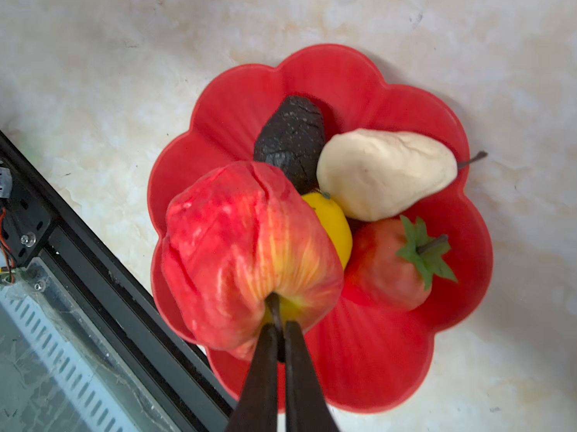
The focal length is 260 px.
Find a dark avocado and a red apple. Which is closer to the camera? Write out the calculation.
Dark avocado: pixel (289, 142), depth ≈ 19.7 cm
Red apple: pixel (246, 245), depth ≈ 8.1 cm
Compare the depths: 8.1 < 19.7
Closer to the camera: red apple
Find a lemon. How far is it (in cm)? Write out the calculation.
Location: (331, 216)
Edges: (315, 192), (351, 252)
Span in pixels = sqrt((351 - 315)^2 + (252 - 192)^2) = 70 px
True span ≈ 4.6 cm
Distance = focal length * true span / span in pixels = 260 * 4.6 / 70 = 17.1 cm
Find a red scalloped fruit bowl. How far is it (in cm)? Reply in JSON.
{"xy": [370, 345], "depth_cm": 19.5}
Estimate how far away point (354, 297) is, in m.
0.185
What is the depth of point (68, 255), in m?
0.295
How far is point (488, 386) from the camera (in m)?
0.200
